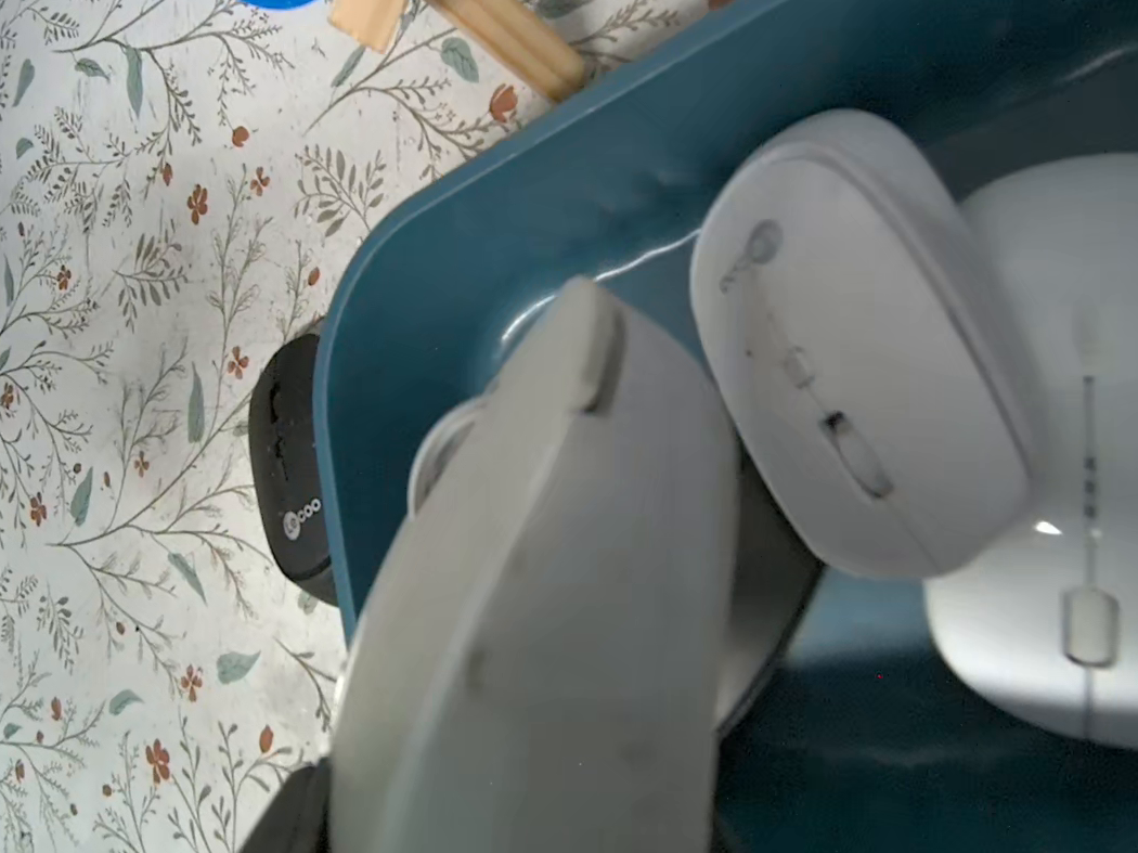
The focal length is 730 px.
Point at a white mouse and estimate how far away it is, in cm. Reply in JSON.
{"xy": [864, 353], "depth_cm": 14.3}
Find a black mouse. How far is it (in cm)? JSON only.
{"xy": [279, 412], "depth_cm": 28.2}
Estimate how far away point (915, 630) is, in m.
0.176
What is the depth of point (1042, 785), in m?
0.153
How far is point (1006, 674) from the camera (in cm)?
14.9
